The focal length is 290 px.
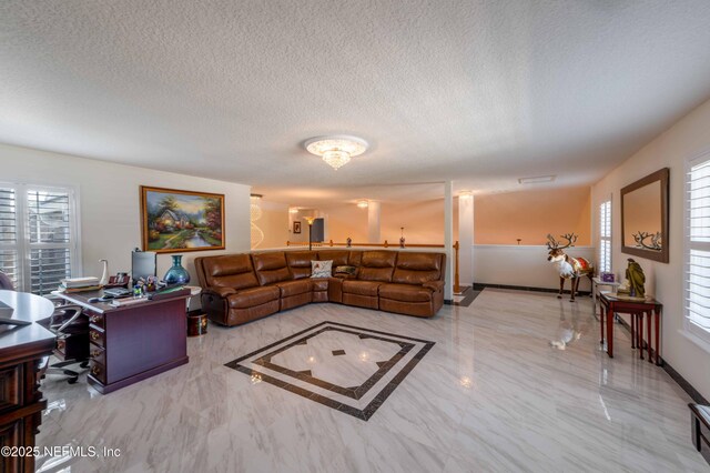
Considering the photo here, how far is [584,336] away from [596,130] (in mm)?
2546

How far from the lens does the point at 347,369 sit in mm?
2891

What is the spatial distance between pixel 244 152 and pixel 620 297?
14.6ft

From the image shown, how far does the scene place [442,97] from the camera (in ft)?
6.84

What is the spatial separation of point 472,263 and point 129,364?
6479 mm

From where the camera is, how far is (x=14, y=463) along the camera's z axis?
3.05ft

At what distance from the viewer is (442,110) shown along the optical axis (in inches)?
91.0

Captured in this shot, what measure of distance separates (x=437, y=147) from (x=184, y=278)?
3273mm

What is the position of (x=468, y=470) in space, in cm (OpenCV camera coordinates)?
(65, 134, 165)

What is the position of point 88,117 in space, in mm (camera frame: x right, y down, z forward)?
(-2218, -992, 2395)

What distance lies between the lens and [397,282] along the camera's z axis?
17.1 feet

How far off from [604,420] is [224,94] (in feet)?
11.7

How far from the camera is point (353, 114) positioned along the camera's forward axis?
2.38 m

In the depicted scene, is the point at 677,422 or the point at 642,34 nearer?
the point at 642,34

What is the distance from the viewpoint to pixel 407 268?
5340 mm

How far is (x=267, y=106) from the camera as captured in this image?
221cm

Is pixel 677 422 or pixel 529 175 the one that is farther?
pixel 529 175

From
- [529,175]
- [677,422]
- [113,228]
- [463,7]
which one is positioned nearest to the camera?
[463,7]

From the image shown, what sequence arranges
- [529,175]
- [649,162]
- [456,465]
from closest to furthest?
[456,465] < [649,162] < [529,175]

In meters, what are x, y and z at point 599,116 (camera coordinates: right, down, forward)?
(2.05, -1.01, 2.41)

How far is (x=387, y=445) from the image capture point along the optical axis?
1.84m

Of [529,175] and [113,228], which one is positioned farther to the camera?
[529,175]

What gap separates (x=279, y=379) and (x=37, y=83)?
9.18 feet
